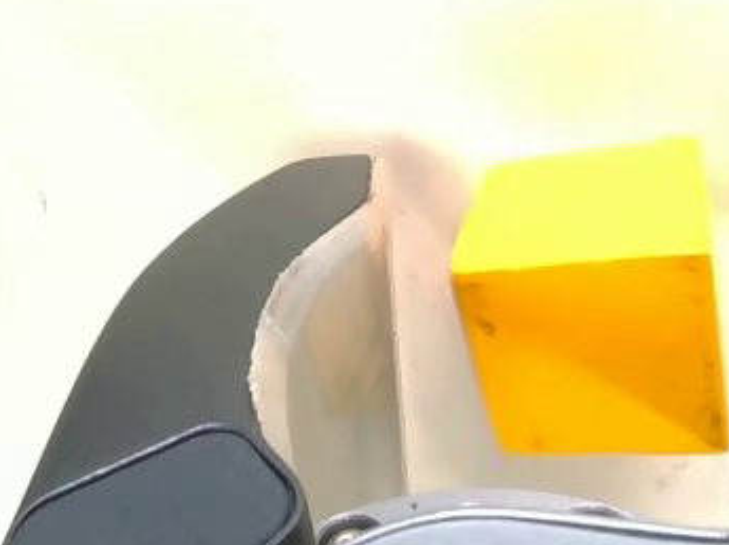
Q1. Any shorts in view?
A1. No

Q2. camera to the yellow cube near 599,294 distance pls
Use cm.
A2. Approx. 12.7 cm

